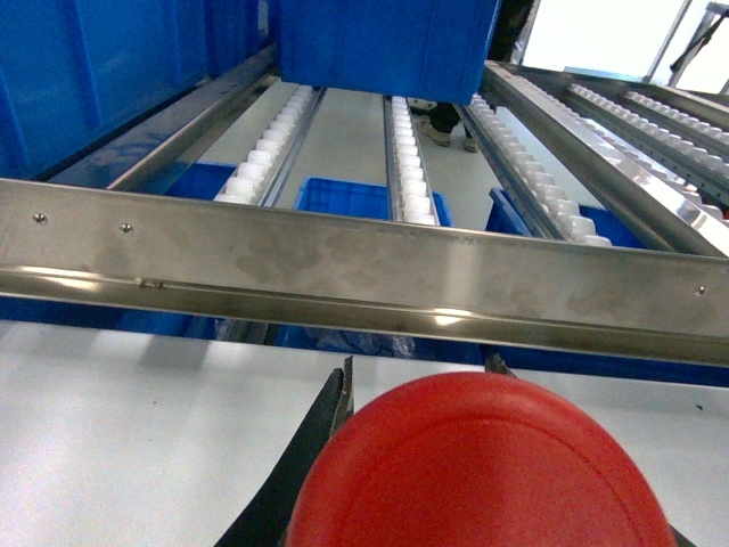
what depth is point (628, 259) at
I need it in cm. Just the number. 31.3
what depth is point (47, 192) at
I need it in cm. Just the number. 28.4
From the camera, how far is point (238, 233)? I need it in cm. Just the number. 30.0
